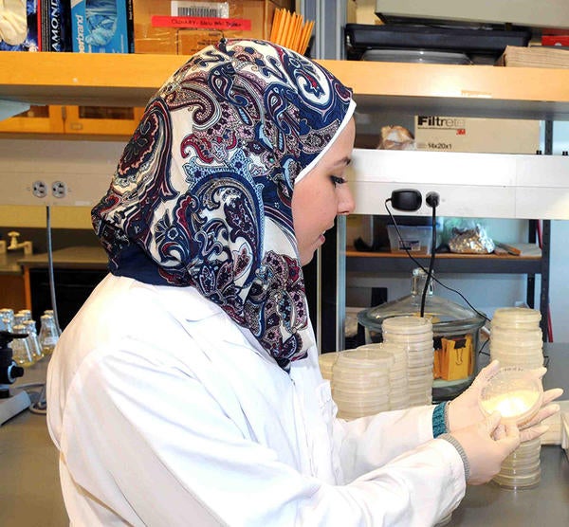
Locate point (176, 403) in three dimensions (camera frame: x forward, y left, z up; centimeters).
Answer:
(77, 12, -16)

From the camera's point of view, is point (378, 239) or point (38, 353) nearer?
point (38, 353)

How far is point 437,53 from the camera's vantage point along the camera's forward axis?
1.57 metres

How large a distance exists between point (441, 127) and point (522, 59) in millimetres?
875

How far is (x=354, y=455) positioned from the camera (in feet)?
3.75

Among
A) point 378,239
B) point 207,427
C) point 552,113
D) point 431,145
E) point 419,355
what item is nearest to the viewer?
point 207,427

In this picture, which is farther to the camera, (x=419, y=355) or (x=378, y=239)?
(x=378, y=239)

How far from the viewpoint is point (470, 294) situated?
414 cm

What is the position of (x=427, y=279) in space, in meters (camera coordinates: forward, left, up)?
(1.65, -0.34, -0.04)

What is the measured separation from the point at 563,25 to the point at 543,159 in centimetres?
33

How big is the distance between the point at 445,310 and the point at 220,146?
997mm

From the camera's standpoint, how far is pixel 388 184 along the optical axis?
5.49 ft

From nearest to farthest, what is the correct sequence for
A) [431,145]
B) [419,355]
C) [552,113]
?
[419,355] < [552,113] < [431,145]

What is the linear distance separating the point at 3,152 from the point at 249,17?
77 cm

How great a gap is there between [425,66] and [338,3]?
11.4 inches

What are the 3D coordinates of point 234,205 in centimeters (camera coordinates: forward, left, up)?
(79, 6, 7)

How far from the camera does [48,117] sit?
3.96m

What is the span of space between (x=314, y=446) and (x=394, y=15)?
108 centimetres

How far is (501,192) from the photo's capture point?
167cm

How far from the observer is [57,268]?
393 cm

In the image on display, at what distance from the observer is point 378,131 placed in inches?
125

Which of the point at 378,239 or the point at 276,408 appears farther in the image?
the point at 378,239

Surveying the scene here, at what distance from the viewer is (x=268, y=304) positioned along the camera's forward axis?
881 mm
